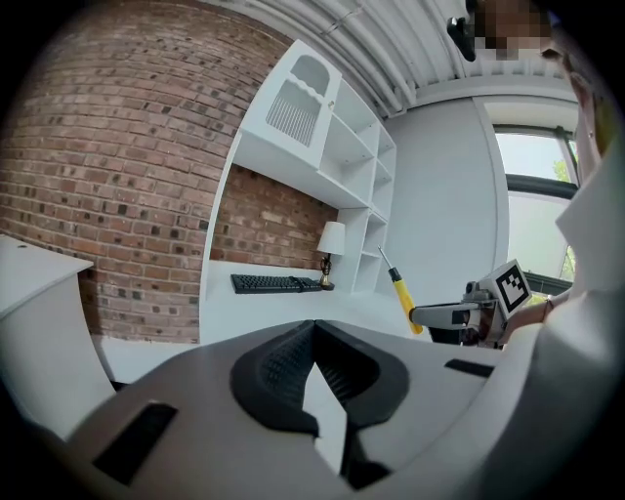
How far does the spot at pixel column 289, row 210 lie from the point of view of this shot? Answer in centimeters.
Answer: 81.8 centimetres
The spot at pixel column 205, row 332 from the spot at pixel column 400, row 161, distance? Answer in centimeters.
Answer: 172.8 centimetres
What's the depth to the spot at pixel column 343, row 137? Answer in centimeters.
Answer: 65.9 centimetres
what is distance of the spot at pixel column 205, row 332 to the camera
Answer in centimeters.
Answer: 25.2 centimetres
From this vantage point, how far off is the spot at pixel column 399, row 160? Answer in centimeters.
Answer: 116.1 centimetres
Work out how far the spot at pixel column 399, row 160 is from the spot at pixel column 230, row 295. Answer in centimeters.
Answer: 165.8 centimetres
